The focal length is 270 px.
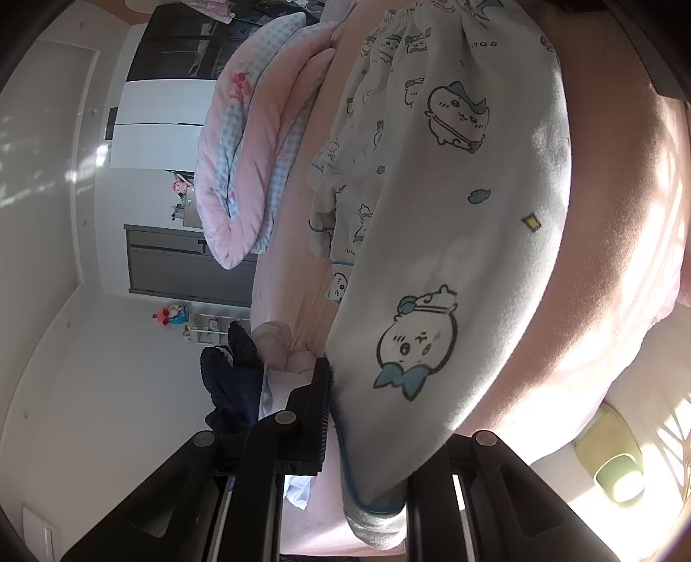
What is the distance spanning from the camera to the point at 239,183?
2.500ft

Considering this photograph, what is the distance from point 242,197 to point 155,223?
2.13 meters

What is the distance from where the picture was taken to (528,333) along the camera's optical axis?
0.269 feet

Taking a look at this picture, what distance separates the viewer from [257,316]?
3.522 feet

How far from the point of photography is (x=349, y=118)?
0.29 metres

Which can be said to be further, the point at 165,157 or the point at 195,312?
the point at 195,312

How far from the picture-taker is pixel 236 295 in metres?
2.96

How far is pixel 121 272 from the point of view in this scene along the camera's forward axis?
7.657 feet

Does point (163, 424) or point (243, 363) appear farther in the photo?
point (163, 424)

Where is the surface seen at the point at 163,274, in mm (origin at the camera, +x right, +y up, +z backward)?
(-2042, 243, -2534)

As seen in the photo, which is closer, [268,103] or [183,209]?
[268,103]

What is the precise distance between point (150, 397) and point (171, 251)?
154.3 cm

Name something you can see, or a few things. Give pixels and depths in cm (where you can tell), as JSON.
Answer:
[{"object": "dark navy garment", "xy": [233, 371], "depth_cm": 23.0}, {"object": "pink bed sheet", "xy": [613, 302]}]

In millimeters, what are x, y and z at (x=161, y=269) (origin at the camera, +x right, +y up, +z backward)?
(-2040, 299, -2494)

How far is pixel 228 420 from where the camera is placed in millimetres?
234

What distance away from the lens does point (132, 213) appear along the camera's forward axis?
2.01 metres

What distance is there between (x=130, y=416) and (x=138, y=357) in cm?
68.8

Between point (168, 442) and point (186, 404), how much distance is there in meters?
0.41
